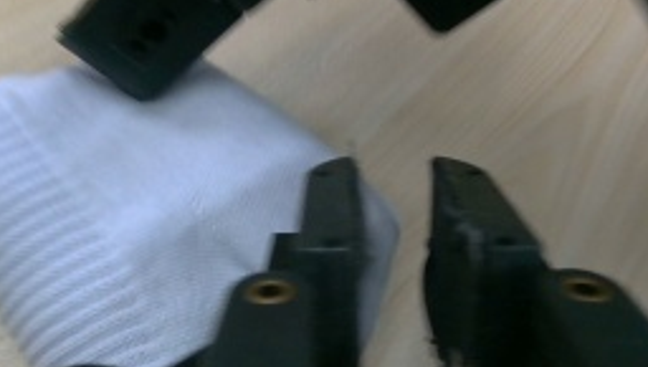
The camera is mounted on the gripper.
Operator: Let me know the depth of the spot at (636, 125). (in millimeters) No need to be exact.
Robot: about 206mm
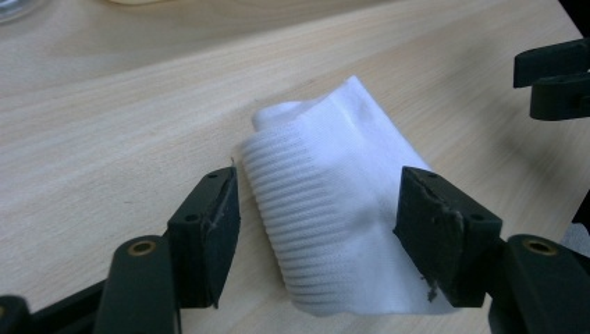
Operator: Let me know the depth of the spot at (77, 223). (in millimeters) No need to be exact.
Robot: about 110mm
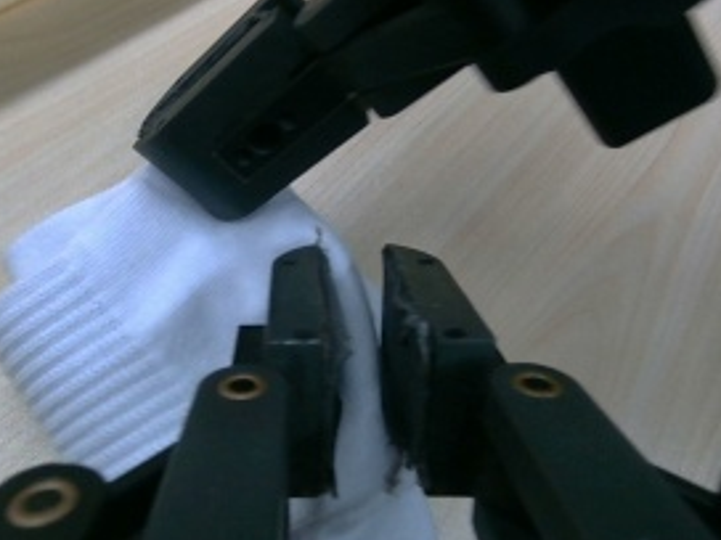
Operator: Let me know the depth of the spot at (245, 30). (in millimeters) No need to be exact.
Robot: about 95mm
